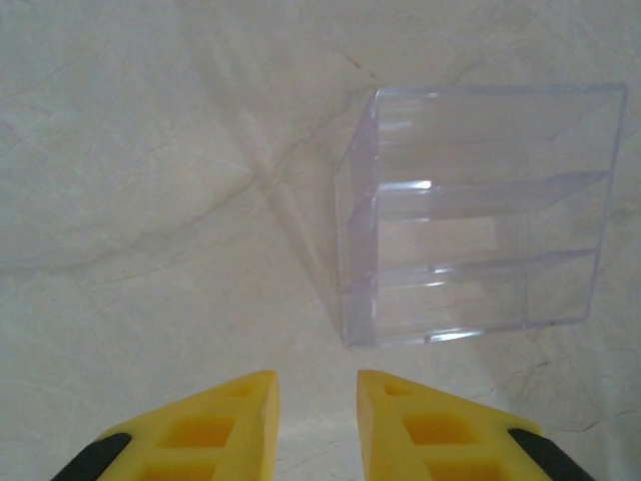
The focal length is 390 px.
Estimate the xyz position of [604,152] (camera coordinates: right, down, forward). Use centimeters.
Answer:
(16.5, -5.1, 22.1)

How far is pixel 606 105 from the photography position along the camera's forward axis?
21.9 cm

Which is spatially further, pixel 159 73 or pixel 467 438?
pixel 159 73

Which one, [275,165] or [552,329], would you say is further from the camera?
[552,329]

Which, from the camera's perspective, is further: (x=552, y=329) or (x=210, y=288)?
(x=552, y=329)

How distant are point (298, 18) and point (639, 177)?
212mm

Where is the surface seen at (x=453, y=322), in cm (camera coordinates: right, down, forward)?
(7.7, 4.5, 21.7)

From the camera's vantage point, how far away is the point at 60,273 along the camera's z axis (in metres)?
0.18

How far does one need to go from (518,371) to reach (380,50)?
194mm

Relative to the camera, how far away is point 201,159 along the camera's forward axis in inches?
7.42

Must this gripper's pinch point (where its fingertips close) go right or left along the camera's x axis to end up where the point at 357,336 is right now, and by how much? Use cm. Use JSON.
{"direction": "right", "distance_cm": 2.2}

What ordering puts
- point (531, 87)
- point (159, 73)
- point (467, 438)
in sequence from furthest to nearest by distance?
point (531, 87) > point (159, 73) > point (467, 438)

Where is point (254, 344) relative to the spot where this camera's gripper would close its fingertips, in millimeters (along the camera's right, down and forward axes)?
(-31, 17, 109)

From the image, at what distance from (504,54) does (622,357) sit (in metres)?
0.19

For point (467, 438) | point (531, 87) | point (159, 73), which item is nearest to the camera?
point (467, 438)

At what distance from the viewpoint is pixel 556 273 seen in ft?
0.73

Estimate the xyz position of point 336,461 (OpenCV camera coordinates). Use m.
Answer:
(0.012, 0.121, 0.215)

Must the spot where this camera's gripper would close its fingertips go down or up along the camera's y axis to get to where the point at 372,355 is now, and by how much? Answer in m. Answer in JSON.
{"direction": "down", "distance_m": 0.026}

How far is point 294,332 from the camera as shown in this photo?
0.20 metres

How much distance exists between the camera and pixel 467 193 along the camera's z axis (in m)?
0.21

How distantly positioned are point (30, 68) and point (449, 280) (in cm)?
22.6

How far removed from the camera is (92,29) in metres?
0.18

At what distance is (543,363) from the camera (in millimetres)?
229

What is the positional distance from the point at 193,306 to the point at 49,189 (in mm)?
85

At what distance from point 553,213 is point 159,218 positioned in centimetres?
21.2

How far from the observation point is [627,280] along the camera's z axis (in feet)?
0.76

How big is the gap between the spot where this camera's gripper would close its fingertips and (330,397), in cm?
12.7
